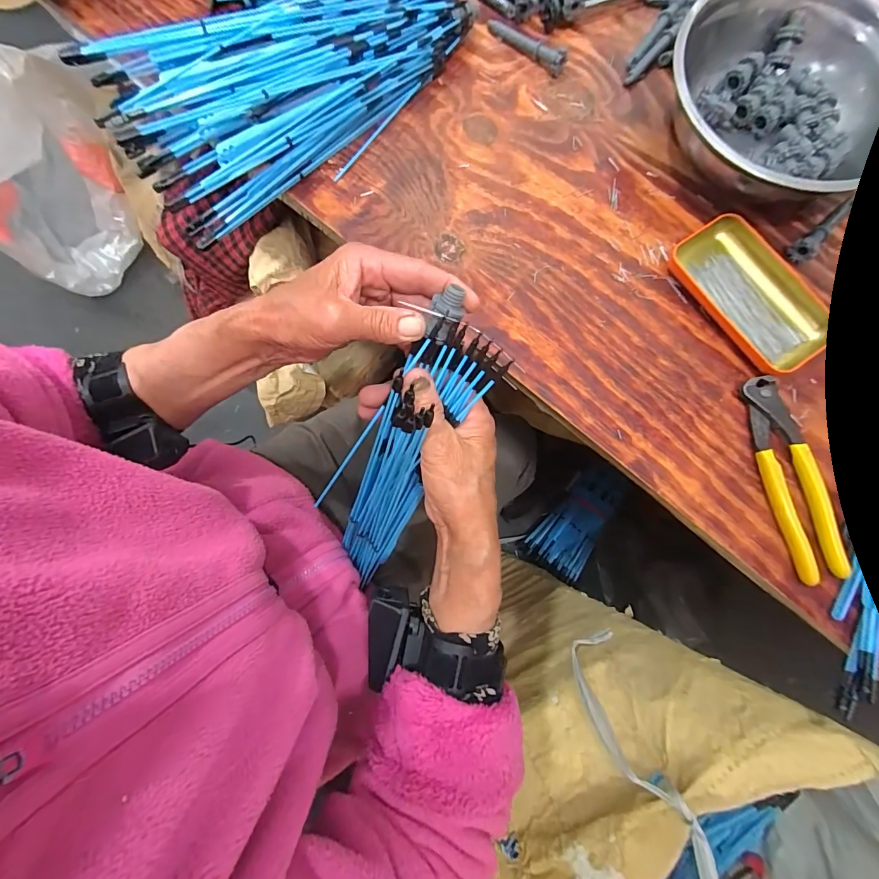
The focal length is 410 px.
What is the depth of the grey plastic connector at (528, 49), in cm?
41.8
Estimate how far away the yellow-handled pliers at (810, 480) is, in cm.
32.9
